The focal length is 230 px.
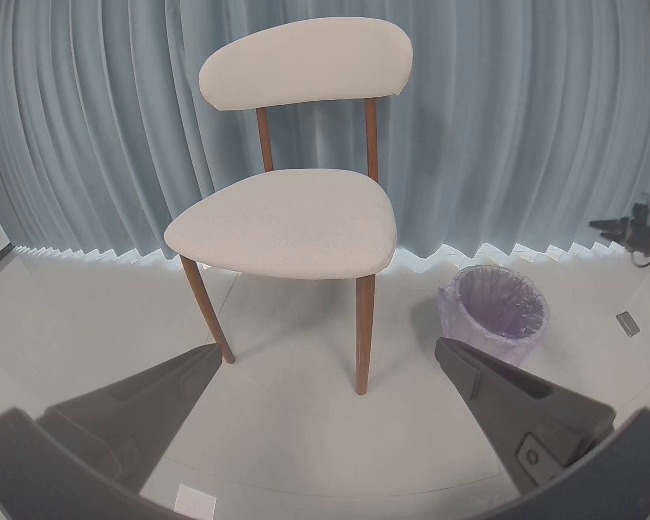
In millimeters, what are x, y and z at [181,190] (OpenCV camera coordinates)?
(-522, -241, 714)

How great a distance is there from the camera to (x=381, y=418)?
0.497 meters

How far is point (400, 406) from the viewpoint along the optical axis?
51.2 centimetres

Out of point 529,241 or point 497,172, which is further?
point 529,241

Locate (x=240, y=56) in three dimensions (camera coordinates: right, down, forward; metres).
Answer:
(-0.182, -0.423, 0.349)

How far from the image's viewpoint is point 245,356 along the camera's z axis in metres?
0.647

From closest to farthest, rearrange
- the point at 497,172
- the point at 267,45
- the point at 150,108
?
the point at 267,45, the point at 150,108, the point at 497,172

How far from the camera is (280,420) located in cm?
51.2

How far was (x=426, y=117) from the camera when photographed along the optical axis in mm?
565

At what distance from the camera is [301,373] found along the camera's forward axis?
0.605 metres

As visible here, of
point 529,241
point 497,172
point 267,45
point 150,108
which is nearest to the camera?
point 267,45

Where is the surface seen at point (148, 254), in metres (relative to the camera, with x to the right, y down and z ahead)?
(-0.894, -0.009, 0.985)

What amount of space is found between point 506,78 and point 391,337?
33.57 inches

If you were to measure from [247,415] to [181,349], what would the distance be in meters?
0.328

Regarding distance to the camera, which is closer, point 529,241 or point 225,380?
point 225,380

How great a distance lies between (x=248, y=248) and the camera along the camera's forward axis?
1.015ft

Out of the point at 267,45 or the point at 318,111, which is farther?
the point at 318,111

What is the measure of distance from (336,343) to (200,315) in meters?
0.494

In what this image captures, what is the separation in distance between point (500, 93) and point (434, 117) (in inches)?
9.24

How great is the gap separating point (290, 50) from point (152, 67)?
0.498 metres

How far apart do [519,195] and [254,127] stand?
100.0cm

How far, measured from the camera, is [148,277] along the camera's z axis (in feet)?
2.986

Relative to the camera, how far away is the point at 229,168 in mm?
657
